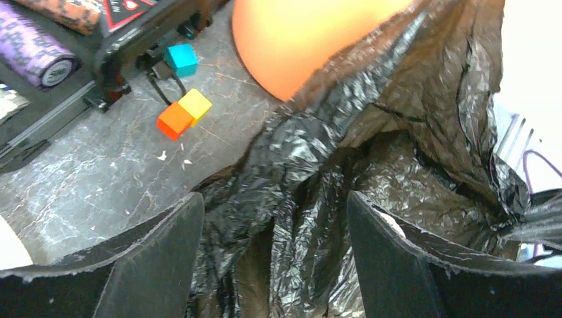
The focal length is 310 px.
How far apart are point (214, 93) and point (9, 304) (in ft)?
1.095

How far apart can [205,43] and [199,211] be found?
0.294 metres

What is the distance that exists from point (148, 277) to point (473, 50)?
0.212 metres

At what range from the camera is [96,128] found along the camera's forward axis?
29.4 centimetres

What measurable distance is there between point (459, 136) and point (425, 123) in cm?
2.6

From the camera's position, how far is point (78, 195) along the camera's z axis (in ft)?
0.894

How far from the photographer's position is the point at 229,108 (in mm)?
364

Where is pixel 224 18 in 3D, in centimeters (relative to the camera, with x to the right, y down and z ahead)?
(-7.4, -18.1, 39.8)

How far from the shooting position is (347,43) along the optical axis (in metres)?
0.260

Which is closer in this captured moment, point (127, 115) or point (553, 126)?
point (127, 115)

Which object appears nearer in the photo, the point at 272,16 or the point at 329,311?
the point at 329,311

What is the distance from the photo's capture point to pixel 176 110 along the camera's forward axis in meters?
0.309

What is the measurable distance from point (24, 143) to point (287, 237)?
0.688 ft

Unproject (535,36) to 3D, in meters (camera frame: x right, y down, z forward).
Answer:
(0.470, -0.227, 0.569)

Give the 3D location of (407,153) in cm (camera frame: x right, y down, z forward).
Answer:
(9.7, -0.4, 23.9)

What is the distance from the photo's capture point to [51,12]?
0.242m

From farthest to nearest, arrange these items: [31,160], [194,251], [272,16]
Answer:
[272,16]
[31,160]
[194,251]

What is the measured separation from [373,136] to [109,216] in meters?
0.243

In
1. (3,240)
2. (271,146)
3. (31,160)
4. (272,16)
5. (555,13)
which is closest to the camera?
(271,146)

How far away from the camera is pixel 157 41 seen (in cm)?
28.9

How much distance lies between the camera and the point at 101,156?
11.40 inches

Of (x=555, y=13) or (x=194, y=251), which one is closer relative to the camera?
(x=194, y=251)

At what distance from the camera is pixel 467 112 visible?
20.1cm
